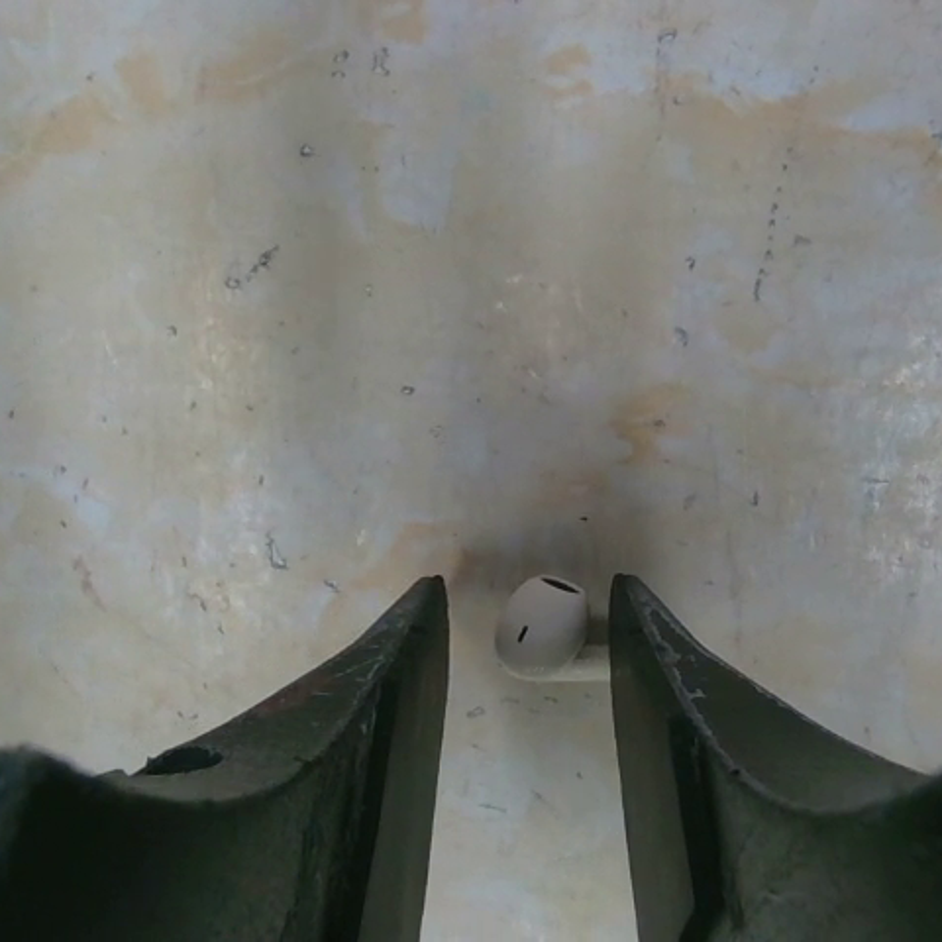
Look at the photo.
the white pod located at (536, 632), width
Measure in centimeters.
1.5 cm
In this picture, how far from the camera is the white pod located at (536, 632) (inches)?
5.8 in
